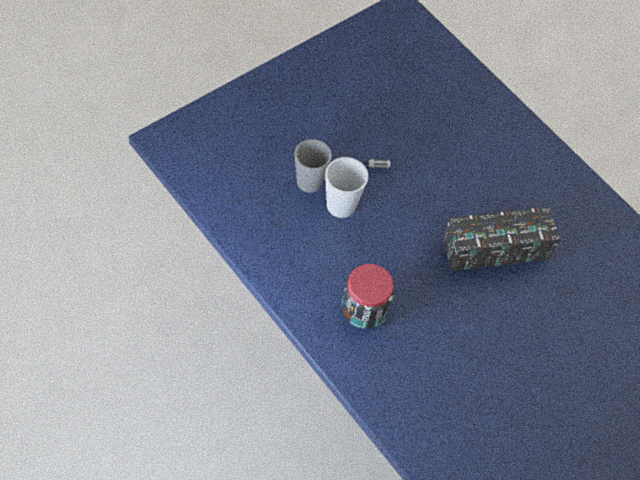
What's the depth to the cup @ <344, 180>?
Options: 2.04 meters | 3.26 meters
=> 2.04 meters
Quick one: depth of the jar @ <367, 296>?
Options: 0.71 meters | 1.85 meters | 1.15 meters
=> 1.85 meters
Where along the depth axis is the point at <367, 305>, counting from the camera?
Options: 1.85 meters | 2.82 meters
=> 1.85 meters
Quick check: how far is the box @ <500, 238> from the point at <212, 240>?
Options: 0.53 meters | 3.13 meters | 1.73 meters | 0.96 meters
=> 0.53 meters
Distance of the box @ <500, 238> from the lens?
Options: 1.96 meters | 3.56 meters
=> 1.96 meters
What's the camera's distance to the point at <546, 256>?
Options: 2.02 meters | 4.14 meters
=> 2.02 meters
